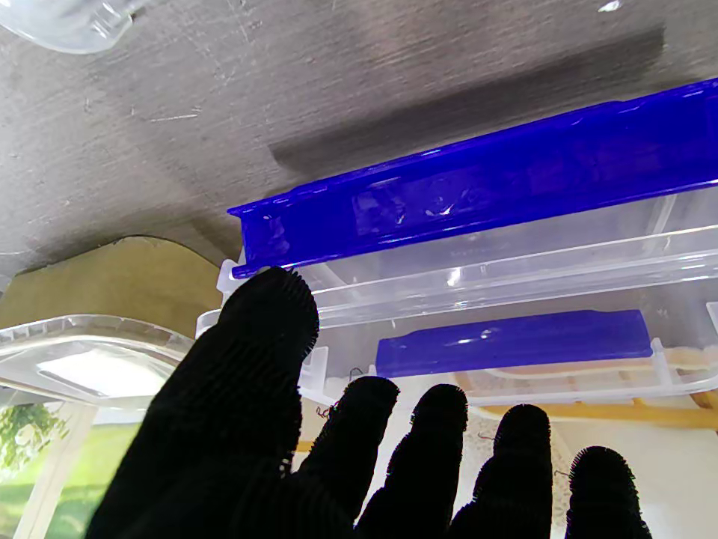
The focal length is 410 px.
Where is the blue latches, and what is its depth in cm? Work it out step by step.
Position in the image: (492, 179)
Endpoints: (474, 138), (494, 228)
Apparent span = sqrt((494 - 474)^2 + (228 - 138)^2) = 92 px
True span ≈ 2.5 cm
Depth = focal length * true span / apparent span = 410 * 2.5 / 92 = 11.1 cm
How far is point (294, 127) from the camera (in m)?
0.140
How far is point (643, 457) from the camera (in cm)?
27.0
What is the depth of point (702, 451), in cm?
26.1
